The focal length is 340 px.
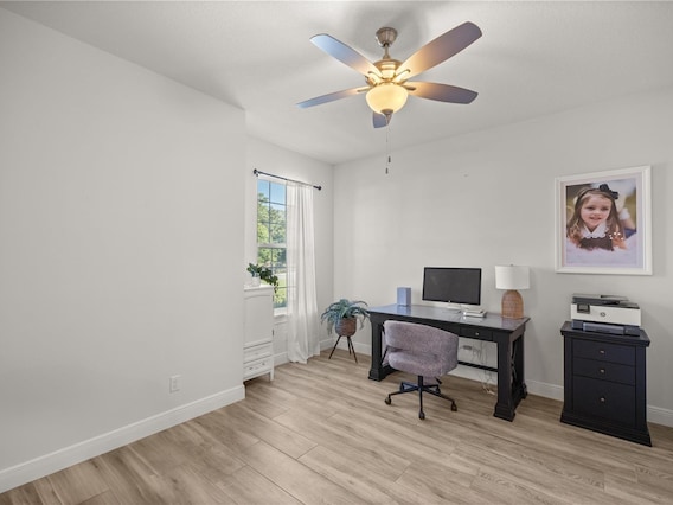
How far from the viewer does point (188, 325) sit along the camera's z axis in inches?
111

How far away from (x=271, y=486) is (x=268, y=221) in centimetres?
289

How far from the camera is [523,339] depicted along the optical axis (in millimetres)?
3266

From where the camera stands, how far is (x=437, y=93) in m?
2.06

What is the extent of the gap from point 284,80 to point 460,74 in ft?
4.40

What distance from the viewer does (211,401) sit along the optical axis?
2.93 meters

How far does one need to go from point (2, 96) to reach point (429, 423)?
3528 mm

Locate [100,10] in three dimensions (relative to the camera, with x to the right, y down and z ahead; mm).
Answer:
(-1336, -1372, 1949)

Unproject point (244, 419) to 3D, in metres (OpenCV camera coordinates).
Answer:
(-0.75, 1.36, 2.78)

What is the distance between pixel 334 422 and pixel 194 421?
3.69 feet

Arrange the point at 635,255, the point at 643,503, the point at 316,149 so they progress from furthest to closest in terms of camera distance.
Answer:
1. the point at 316,149
2. the point at 635,255
3. the point at 643,503

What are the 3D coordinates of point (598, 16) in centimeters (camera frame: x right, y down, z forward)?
(150, -135, 188)

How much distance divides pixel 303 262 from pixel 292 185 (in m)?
1.01

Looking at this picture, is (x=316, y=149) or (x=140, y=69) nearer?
(x=140, y=69)

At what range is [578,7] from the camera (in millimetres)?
1820

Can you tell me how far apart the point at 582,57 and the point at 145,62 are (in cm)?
307

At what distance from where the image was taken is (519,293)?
10.8 feet

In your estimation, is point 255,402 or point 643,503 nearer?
point 643,503

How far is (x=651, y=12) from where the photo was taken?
184 centimetres

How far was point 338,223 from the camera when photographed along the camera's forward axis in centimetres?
499

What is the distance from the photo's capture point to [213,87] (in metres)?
2.80

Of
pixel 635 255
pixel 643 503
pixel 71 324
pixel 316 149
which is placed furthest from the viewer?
pixel 316 149
